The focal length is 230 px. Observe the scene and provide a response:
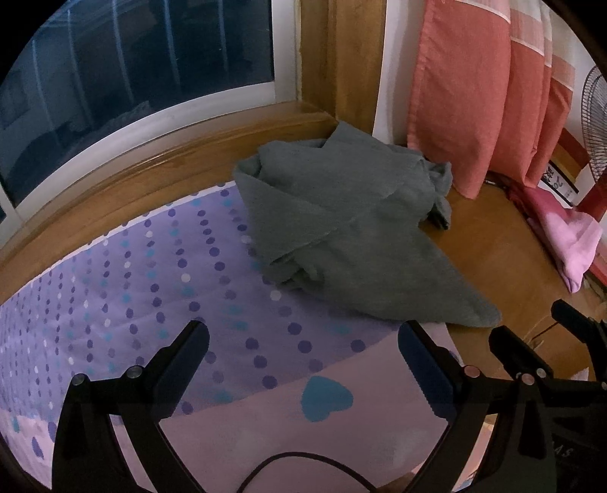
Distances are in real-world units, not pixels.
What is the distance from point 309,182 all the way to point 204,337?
192 mm

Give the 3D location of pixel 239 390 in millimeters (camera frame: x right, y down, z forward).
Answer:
(-55, 116, 175)

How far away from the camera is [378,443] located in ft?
0.47

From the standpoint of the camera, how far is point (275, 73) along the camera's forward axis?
334 mm

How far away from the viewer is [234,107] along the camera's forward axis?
356 millimetres

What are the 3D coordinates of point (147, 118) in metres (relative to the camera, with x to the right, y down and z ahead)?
(-0.272, -0.241, 0.290)

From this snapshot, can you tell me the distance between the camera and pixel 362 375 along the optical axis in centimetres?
18.2

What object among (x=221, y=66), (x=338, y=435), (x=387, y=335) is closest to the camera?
(x=338, y=435)

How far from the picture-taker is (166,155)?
27.7 centimetres

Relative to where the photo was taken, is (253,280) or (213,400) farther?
(253,280)

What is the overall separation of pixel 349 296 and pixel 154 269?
0.23 meters

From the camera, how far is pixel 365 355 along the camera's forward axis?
0.19m

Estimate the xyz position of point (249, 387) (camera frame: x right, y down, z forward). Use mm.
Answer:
(-46, 113, 177)

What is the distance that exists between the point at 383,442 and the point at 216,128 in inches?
17.32

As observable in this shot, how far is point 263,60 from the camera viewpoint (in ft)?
1.01

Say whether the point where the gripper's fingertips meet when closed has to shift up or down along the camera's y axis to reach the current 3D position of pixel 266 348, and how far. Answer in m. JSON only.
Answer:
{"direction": "down", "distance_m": 0.049}

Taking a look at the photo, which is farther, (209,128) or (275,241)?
(209,128)

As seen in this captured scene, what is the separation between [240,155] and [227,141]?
3.3 centimetres

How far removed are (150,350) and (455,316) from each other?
1.053 ft

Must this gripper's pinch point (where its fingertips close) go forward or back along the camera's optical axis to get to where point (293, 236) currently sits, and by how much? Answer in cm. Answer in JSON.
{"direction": "forward", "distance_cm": 7.1}

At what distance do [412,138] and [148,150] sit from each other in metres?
0.47

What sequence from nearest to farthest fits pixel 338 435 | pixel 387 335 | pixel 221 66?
pixel 338 435 → pixel 387 335 → pixel 221 66

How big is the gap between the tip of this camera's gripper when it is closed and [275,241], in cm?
9.1

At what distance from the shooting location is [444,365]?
6.8 centimetres

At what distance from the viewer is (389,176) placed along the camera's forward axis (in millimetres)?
241

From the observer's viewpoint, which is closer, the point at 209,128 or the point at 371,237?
the point at 371,237

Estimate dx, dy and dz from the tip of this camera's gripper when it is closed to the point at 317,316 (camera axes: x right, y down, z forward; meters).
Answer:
(0.015, 0.023, 0.087)
